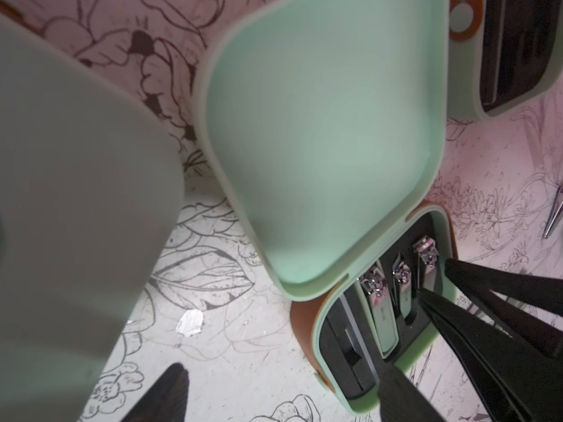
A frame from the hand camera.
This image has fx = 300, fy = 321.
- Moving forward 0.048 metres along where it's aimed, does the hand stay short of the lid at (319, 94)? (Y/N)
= Y
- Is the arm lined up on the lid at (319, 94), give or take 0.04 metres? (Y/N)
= N
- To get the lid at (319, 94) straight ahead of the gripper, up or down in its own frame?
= up
